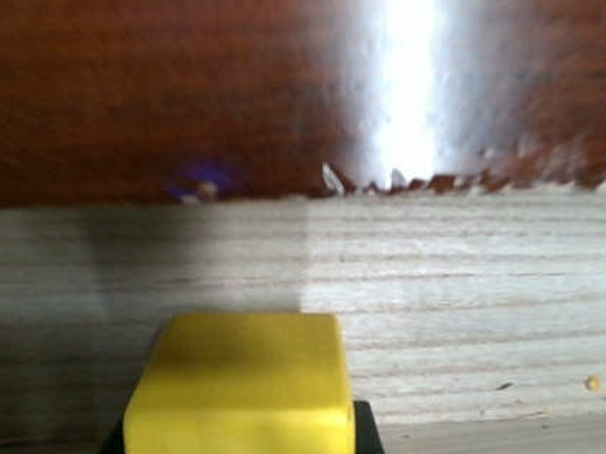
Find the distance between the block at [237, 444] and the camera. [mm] 119 mm
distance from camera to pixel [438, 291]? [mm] 185 mm
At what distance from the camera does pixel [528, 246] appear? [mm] 186 mm
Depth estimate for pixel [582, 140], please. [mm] 97 mm
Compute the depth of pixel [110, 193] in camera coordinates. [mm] 91 mm
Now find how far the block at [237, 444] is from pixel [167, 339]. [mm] 39 mm
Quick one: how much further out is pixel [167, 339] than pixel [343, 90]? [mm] 56 mm
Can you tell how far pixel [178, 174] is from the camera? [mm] 91 mm
